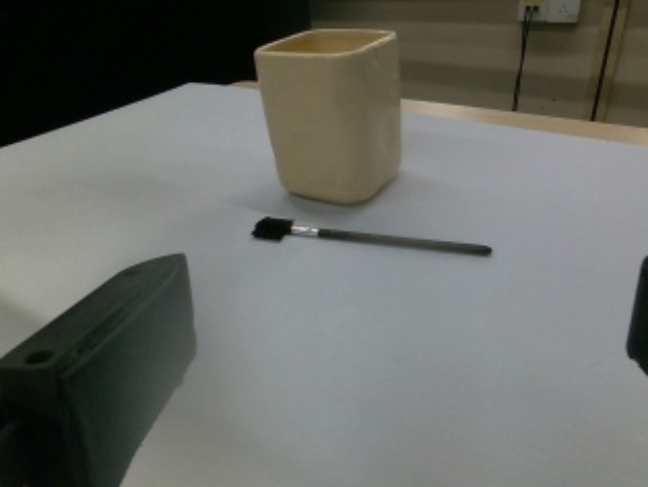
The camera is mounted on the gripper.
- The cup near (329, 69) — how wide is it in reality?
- 0.095 m
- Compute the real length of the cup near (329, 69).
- 0.136 m
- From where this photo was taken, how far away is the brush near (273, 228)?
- 0.317 m
